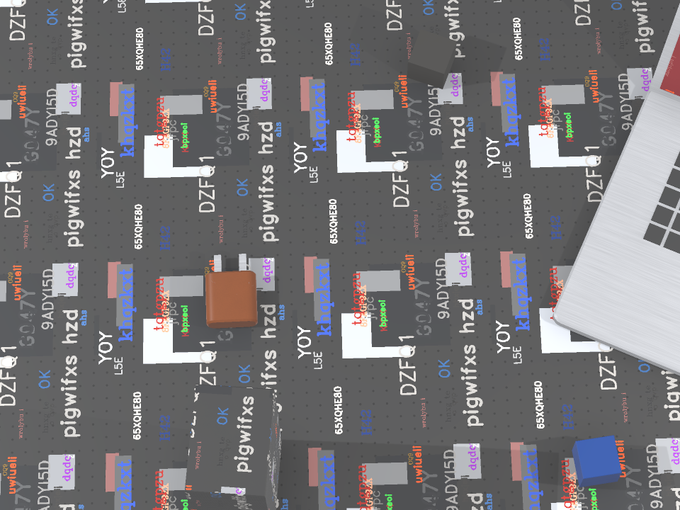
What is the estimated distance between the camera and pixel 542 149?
188.2 centimetres

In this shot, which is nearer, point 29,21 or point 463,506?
point 463,506

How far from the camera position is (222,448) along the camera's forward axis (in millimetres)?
1620

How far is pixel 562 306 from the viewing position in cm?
182.0

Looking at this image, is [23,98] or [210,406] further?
[23,98]

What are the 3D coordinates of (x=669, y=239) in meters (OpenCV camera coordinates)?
(0.290, -0.013, 1.839)

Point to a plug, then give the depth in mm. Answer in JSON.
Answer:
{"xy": [231, 296], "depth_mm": 1817}

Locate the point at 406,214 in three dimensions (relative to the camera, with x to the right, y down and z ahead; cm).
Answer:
(6.0, -3.6, 186.2)

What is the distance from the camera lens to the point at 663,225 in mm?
1844

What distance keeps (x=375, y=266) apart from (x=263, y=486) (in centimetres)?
30.4

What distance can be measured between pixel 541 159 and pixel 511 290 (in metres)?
0.13

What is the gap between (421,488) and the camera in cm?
178.1

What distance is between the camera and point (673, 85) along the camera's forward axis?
6.124ft

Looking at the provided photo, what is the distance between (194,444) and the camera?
1621 mm

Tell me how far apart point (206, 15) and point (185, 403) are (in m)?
0.37

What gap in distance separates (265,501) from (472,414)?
25.5 centimetres

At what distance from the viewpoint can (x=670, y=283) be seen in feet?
5.99
